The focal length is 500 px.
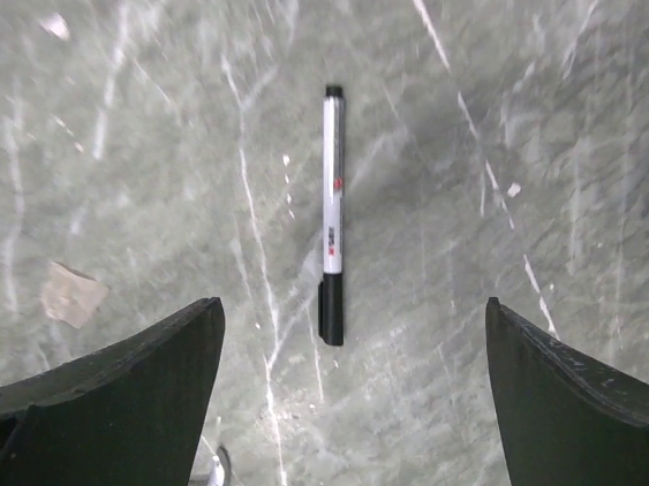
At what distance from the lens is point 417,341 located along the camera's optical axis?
286mm

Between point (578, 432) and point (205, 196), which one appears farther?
point (205, 196)

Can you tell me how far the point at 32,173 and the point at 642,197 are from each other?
0.340m

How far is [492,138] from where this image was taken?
269 mm

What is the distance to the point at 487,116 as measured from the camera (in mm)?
268

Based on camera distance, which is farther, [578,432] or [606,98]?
[606,98]

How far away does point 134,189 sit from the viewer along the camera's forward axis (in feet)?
0.932

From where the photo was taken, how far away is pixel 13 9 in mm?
276

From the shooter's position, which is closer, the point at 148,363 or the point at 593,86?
the point at 148,363

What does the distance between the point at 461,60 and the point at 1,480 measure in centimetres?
26.4

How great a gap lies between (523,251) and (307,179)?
5.11 inches

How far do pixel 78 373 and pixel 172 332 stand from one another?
2.5 cm

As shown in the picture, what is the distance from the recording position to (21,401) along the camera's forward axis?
0.080 meters

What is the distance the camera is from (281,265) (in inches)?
11.21

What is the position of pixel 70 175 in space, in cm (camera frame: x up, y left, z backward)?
(3.6, 13.7, -28.5)

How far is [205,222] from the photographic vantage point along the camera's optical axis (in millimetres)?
284

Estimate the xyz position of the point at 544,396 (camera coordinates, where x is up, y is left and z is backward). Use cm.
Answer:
(-3.0, -4.2, -9.1)

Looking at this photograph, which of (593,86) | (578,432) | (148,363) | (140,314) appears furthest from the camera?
(140,314)

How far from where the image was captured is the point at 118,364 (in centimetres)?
9.7

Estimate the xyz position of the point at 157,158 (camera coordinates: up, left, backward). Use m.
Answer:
(0.046, 0.090, -0.281)

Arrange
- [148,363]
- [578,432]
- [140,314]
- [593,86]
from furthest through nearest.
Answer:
1. [140,314]
2. [593,86]
3. [148,363]
4. [578,432]

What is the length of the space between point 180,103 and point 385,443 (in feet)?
0.746

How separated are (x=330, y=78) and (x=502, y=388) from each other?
0.198 meters
